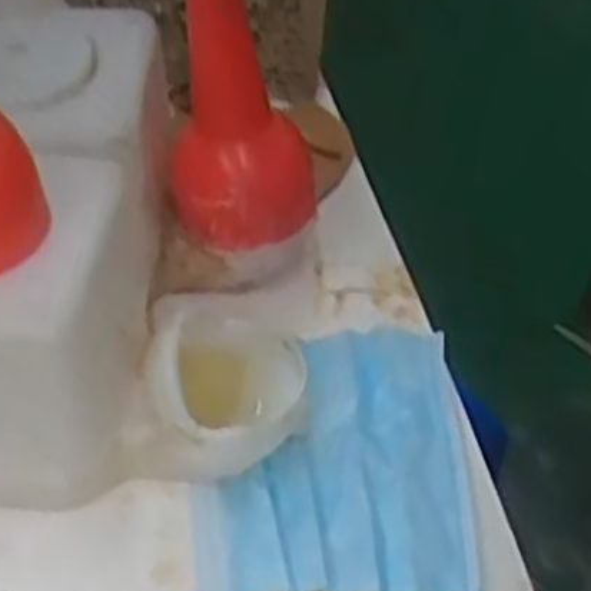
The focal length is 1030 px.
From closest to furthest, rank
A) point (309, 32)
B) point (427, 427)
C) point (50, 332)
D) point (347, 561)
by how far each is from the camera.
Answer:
point (50, 332) → point (347, 561) → point (427, 427) → point (309, 32)

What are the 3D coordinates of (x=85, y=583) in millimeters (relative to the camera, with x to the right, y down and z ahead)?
(-86, 118, 413)

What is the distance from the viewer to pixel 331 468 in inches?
17.58

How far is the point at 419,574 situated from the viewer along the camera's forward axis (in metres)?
0.409

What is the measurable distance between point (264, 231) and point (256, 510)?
0.138 meters

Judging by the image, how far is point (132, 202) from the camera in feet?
1.464

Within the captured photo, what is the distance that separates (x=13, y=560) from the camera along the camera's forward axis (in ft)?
1.375

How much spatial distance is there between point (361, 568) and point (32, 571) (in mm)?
135

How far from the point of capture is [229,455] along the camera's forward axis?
42.6 cm

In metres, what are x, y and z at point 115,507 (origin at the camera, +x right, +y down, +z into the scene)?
(-0.077, 0.091, 0.434)

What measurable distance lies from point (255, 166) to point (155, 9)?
0.664ft

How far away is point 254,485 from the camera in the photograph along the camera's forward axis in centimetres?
43.5

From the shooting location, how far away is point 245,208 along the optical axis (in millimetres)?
485

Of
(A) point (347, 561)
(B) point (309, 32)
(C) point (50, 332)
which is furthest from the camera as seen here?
(B) point (309, 32)

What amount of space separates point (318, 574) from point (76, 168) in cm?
19.0

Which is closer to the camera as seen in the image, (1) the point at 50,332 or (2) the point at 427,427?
(1) the point at 50,332

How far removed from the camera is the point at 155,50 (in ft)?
1.637

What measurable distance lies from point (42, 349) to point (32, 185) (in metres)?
0.066

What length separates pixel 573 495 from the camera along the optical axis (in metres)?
1.252

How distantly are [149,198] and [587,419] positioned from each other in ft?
3.109

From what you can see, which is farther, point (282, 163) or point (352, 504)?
point (282, 163)

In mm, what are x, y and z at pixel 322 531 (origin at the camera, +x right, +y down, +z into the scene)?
(11, 98, 419)

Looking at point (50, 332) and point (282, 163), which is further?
point (282, 163)
